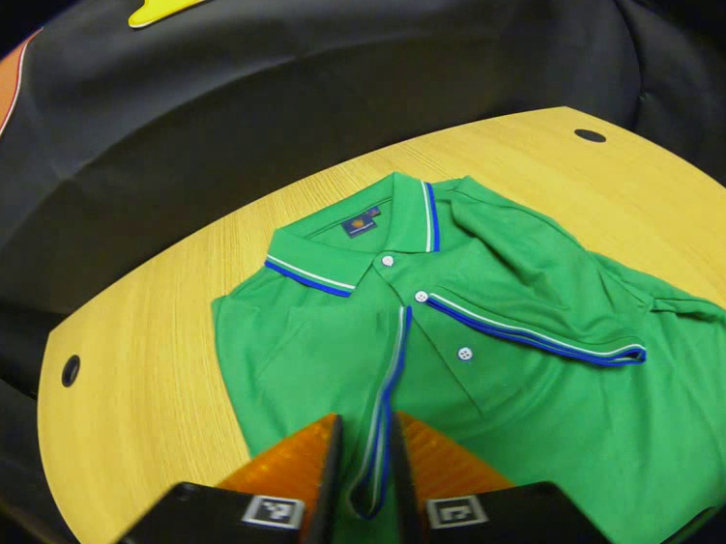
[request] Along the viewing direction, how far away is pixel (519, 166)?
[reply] Its depth is about 0.298 m.
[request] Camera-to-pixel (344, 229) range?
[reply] It's about 0.283 m away.
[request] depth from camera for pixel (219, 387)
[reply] 0.199 m from the camera.
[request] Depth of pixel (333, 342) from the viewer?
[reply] 0.201 m from the camera.
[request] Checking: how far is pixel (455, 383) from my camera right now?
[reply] Around 0.159 m.
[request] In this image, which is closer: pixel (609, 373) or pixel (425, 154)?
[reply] That's pixel (609, 373).
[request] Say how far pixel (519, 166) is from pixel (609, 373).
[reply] The distance is about 0.265 m.
